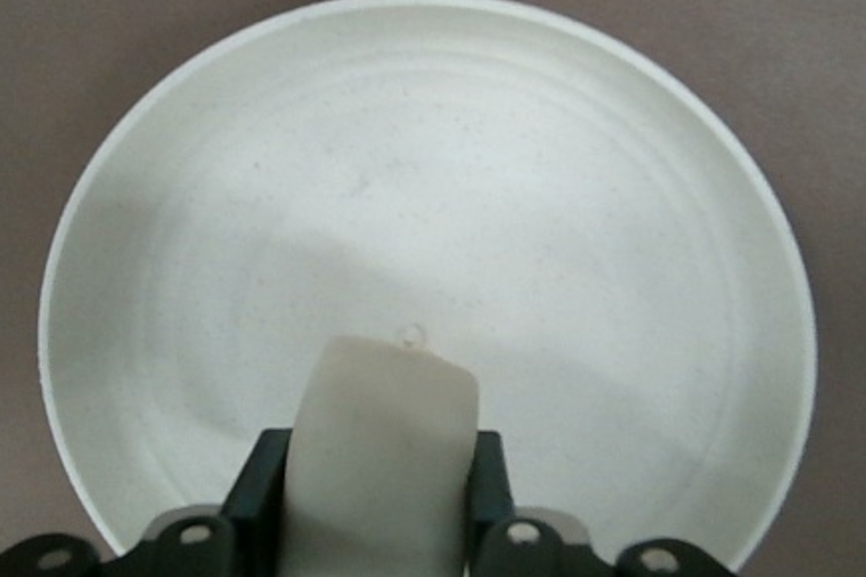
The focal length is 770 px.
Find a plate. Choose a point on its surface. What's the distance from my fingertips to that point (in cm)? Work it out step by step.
Where the fingertips would meet: at (377, 505), depth ≈ 16.4 cm
Plate: at (456, 176), depth ≈ 19.7 cm
Ahead = object depth - fingertip depth = 19.7 - 16.4 = 3.3 cm
Right of the fingertips ≈ 1.8 cm
Down from the fingertips ≈ -7.2 cm
Total distance = sqrt(ahead^2 + right^2 + down^2) = sqrt(3.3^2 + 1.8^2 + (-7.2)^2) = 8.1 cm
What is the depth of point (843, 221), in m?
0.197
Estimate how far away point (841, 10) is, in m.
0.184
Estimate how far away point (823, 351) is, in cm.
20.6
